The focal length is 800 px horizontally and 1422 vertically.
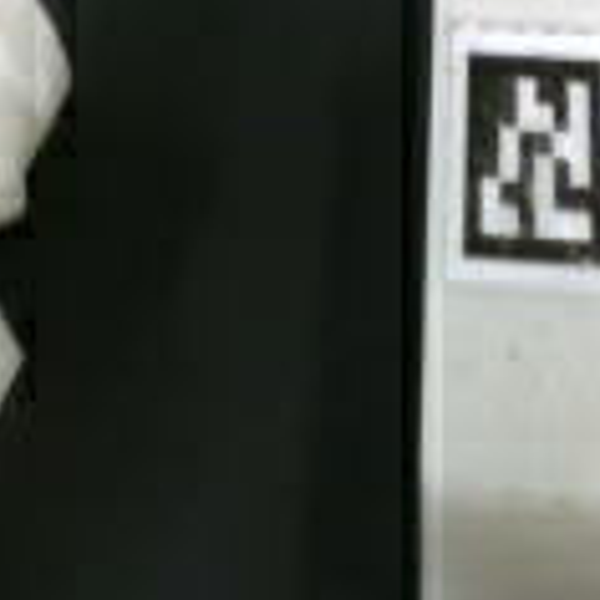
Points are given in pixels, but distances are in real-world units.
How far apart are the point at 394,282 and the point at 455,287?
0.115ft

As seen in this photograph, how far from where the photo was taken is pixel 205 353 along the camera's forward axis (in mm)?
140

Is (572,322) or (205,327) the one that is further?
(205,327)

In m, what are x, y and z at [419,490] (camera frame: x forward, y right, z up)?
(0.128, 0.019, -0.017)

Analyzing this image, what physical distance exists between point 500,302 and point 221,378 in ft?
0.176

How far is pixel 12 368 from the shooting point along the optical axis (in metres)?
0.143

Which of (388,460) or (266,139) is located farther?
(266,139)

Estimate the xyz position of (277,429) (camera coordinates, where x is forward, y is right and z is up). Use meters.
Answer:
(0.135, -0.004, -0.012)

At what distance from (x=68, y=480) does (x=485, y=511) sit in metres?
0.072

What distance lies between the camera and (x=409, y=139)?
147 mm

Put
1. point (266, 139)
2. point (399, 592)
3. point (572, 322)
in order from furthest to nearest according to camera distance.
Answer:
point (266, 139) → point (399, 592) → point (572, 322)

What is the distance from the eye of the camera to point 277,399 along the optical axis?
5.36 inches

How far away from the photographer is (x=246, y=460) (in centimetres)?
13.4

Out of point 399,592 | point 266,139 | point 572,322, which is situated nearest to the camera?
point 572,322

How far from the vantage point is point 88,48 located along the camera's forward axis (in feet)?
0.530

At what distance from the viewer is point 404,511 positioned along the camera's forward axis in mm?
128

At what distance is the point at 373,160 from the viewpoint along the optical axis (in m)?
0.147

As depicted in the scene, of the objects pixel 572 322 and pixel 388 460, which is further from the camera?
pixel 388 460

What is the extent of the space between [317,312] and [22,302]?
51 mm

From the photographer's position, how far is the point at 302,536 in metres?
0.129

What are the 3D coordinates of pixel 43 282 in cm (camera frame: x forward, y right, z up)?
(14.8, -4.4, 0.2)

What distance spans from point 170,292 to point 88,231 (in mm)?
17
